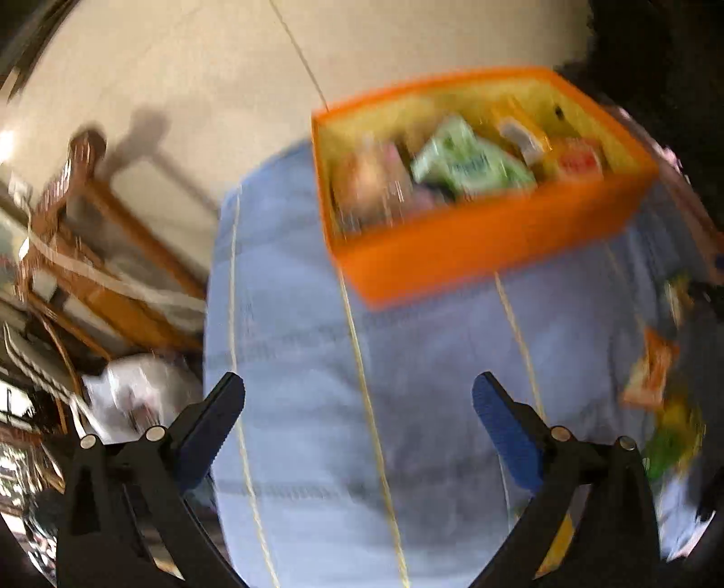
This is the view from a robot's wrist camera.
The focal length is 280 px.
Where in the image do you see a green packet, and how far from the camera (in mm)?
(471, 163), 212 mm
